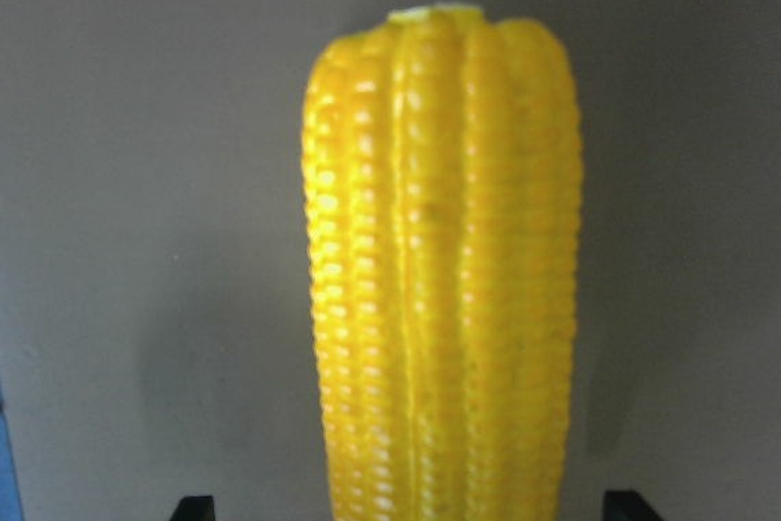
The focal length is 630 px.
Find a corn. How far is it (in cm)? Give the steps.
Position in the image: (440, 306)
Endpoints: (311, 306), (574, 306)
Size in the image = 574 - 311 = 263 px
Real size ≈ 4.7 cm
Distance = focal length * real size / size in the image = 630 * 4.7 / 263 = 11.3 cm
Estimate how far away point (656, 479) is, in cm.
16.7
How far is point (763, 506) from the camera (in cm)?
17.0
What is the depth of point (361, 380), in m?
0.112
